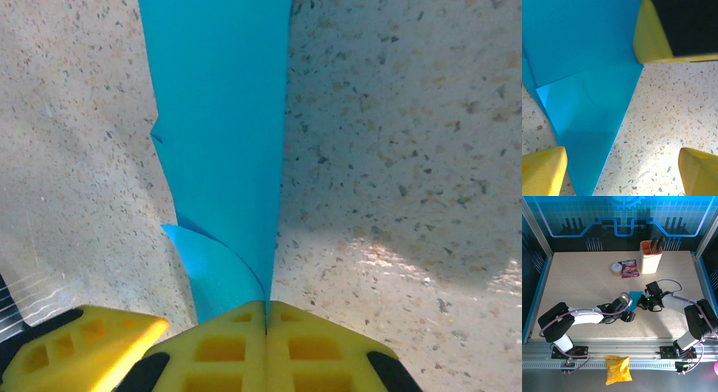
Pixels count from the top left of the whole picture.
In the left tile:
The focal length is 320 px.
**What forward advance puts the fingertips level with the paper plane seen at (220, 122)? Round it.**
It's 5 centimetres.

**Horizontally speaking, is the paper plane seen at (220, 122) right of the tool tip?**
Nope.

